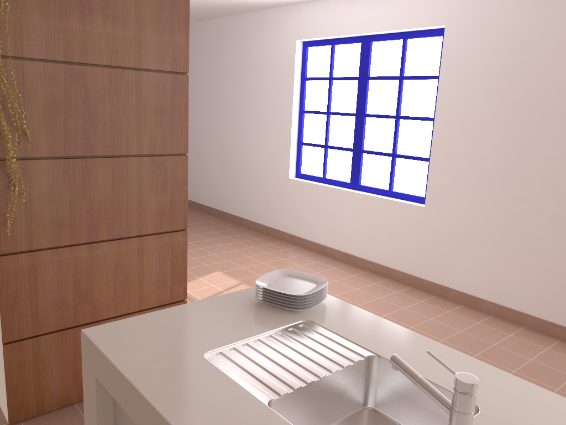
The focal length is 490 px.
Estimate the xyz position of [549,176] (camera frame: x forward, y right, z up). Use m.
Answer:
(3.32, 1.81, 0.24)

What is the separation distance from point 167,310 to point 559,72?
2.99 meters

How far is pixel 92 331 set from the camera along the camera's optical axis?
1.43 metres

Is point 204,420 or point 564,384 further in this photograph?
point 564,384

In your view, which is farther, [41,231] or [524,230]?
[524,230]

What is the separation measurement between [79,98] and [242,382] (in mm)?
1516

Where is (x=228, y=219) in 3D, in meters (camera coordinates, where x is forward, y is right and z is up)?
(6.30, -0.70, -0.10)

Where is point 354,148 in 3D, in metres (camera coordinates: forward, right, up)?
(4.73, 0.69, 0.62)

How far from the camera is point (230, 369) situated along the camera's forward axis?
1.27 meters

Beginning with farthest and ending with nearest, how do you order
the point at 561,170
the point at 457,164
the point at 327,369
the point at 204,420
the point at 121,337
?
the point at 457,164 > the point at 561,170 > the point at 121,337 > the point at 327,369 > the point at 204,420

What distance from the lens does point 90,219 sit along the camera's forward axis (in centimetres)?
227

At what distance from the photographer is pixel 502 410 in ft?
3.74

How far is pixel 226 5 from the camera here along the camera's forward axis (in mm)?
5281

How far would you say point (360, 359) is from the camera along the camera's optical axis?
1.36 metres

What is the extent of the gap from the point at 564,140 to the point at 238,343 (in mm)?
2828

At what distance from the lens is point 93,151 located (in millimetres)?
2215

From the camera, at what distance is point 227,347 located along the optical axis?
1381 millimetres

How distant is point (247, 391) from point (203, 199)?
571 centimetres

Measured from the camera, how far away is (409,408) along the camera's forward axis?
131cm

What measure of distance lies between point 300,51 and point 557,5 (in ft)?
8.29

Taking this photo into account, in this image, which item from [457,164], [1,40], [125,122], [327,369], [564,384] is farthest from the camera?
[457,164]

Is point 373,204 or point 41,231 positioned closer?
point 41,231

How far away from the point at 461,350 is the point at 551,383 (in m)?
0.53
